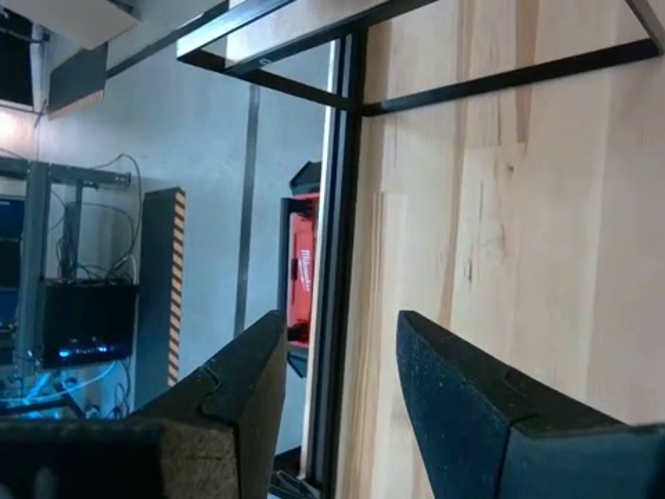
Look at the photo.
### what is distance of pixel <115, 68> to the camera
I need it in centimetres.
roughly 301.1cm

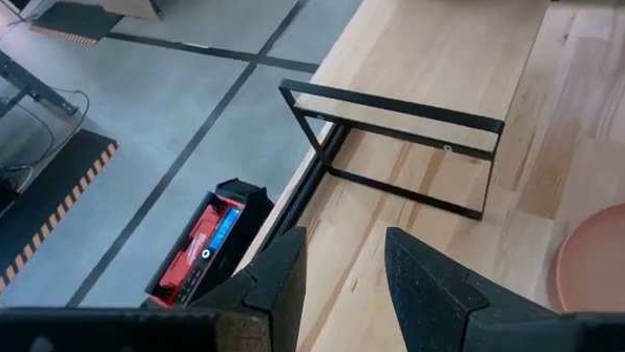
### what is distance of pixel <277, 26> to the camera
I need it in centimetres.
roughly 230.9cm

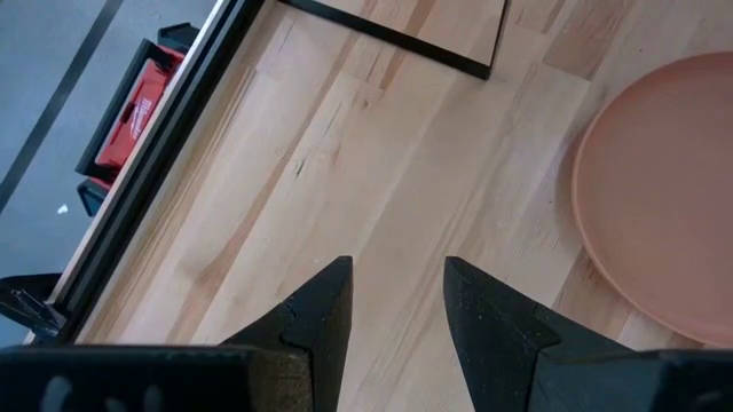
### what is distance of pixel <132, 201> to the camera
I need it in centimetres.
roughly 30.4cm

